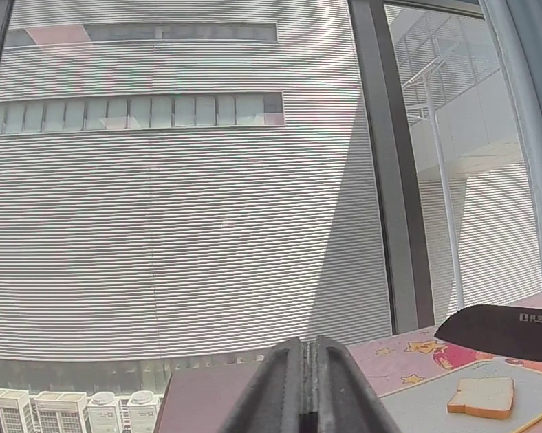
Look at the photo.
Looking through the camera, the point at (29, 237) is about 104.2 cm away.
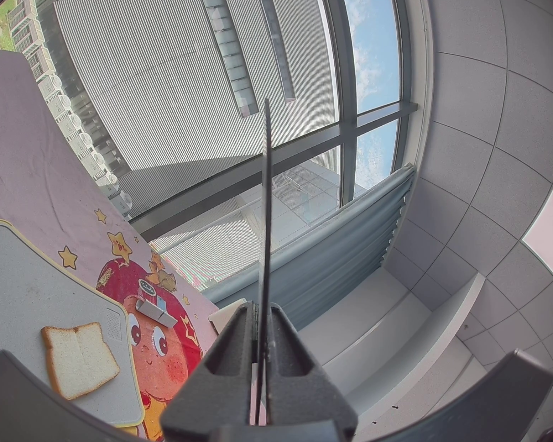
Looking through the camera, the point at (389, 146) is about 153.4 cm away.
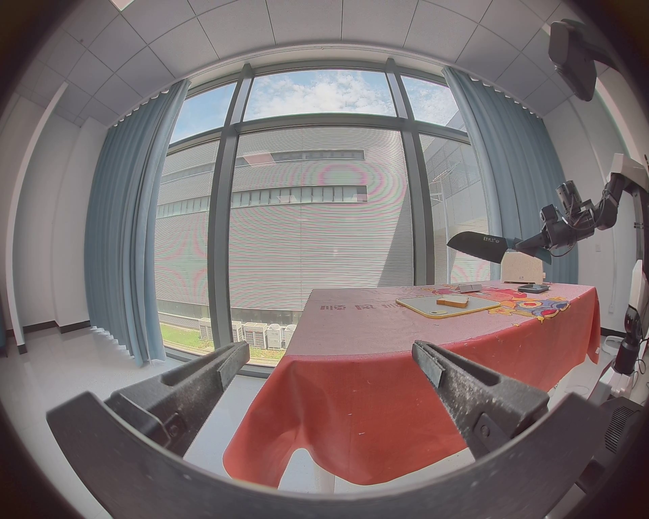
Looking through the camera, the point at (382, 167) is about 120.2 cm away.
